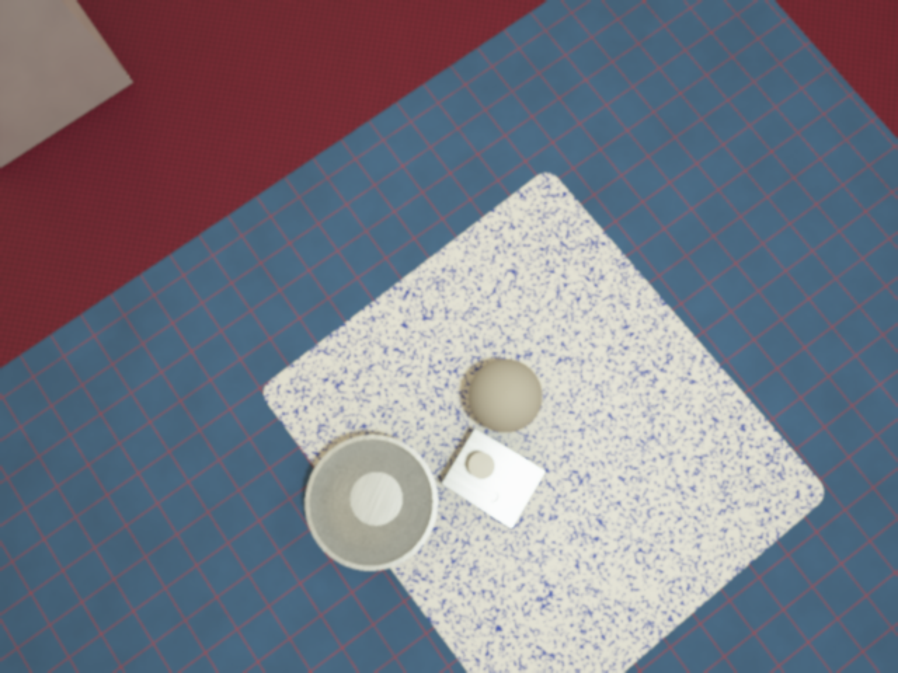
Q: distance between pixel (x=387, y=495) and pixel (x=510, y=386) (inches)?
Approximately 6.1 inches.
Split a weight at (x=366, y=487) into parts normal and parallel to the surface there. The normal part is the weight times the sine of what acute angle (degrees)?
Approximately 90 degrees.
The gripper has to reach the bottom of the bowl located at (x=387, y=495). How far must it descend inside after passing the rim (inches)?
Approximately 1.5 inches.
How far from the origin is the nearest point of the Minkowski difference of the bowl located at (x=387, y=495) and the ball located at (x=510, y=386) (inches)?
Approximately 2.3 inches.
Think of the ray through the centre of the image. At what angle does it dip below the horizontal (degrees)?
Approximately 81 degrees.
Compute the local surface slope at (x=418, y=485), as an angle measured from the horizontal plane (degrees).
Approximately 49 degrees.
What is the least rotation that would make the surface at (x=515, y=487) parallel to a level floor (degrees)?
Approximately 0 degrees.
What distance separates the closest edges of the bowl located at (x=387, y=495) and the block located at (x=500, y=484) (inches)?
Approximately 0.4 inches.
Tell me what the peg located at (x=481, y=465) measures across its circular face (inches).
Approximately 0.9 inches.
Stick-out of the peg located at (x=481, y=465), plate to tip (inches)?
Approximately 0.6 inches.
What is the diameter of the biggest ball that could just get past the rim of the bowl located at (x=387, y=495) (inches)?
Approximately 4.1 inches.
